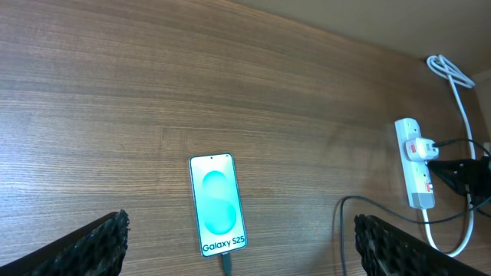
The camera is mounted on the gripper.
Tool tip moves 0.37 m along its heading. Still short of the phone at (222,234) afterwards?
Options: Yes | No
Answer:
No
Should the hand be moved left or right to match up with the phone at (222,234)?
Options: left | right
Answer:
left
